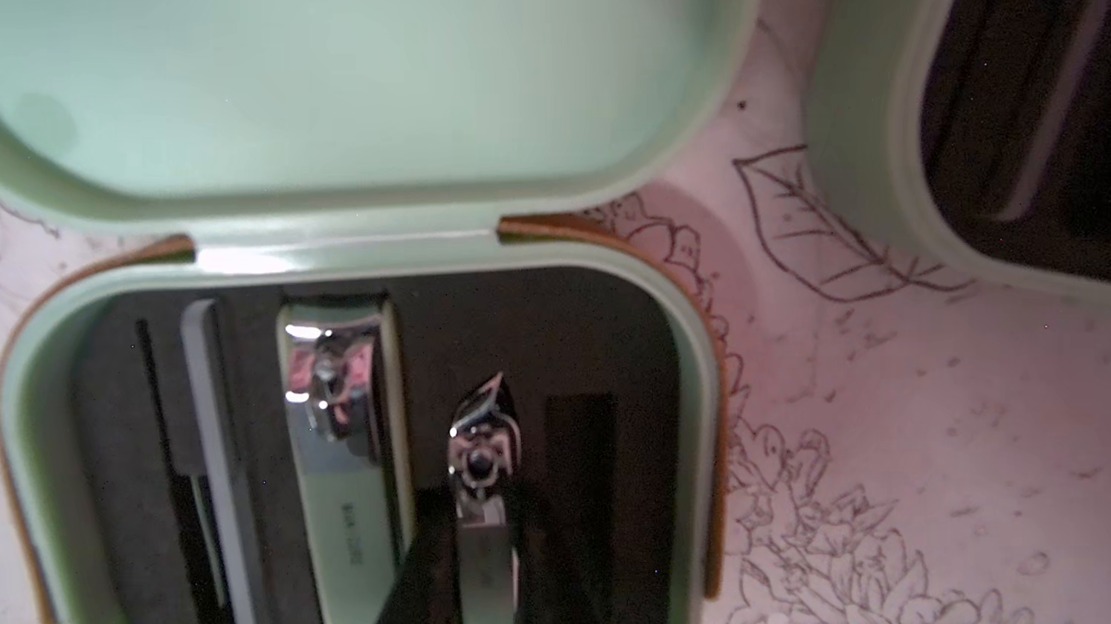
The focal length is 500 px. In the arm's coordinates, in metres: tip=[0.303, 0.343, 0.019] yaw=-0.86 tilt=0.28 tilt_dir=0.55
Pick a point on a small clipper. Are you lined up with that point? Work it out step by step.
Small clipper: pixel (480, 463)
Going straight down, the gripper lands at: (489, 505)
Error right in the image: about -0.002 m
Error up in the image: about 0.016 m
Image right, in the arm's axes = (cos(yaw), sin(yaw)) = (cos(-0.86), sin(-0.86)) = (0.652, -0.758)
Image up, in the arm's axes = (-sin(yaw), cos(yaw)) = (0.758, 0.652)
Move = error right * image right + error up * image up = -0.002 * (0.652, -0.758) + 0.016 * (0.758, 0.652) = (0.011, 0.012) m
New position = tip + move = (0.303, 0.343) + (0.011, 0.012) = (0.314, 0.355) m
Length of the move = sqrt(0.011^2 + 0.012^2) = 0.016 m
Lined up (within 0.02 m)? 0.016 < 0.02, so yes
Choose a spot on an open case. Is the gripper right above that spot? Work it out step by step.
Open case: pixel (700, 427)
Going straight down, the gripper lands at: (489, 505)
Error right in the image: about 0.037 m
Error up in the image: about 0.022 m
Image right, in the arm's axes = (cos(yaw), sin(yaw)) = (cos(-0.86), sin(-0.86)) = (0.652, -0.758)
Image up, in the arm's axes = (-sin(yaw), cos(yaw)) = (0.758, 0.652)
Move = error right * image right + error up * image up = 0.037 * (0.652, -0.758) + 0.022 * (0.758, 0.652) = (0.041, -0.014) m
New position = tip + move = (0.303, 0.343) + (0.041, -0.014) = (0.344, 0.329) m
Length of the move = sqrt(0.041^2 + (-0.014)^2) = 0.043 m
Lined up (within 0.02 m)? 0.043 >= 0.02, so no
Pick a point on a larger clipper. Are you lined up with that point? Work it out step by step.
Larger clipper: pixel (352, 504)
Going straight down, the gripper lands at: (489, 505)
Error right in the image: about -0.024 m
Error up in the image: about 0.010 m
Image right, in the arm's axes = (cos(yaw), sin(yaw)) = (cos(-0.86), sin(-0.86)) = (0.652, -0.758)
Image up, in the arm's axes = (-sin(yaw), cos(yaw)) = (0.758, 0.652)
Move = error right * image right + error up * image up = -0.024 * (0.652, -0.758) + 0.010 * (0.758, 0.652) = (-0.008, 0.025) m
New position = tip + move = (0.303, 0.343) + (-0.008, 0.025) = (0.295, 0.368) m
Length of the move = sqrt((-0.008)^2 + 0.025^2) = 0.026 m
Lined up (within 0.02 m)? 0.026 >= 0.02, so no
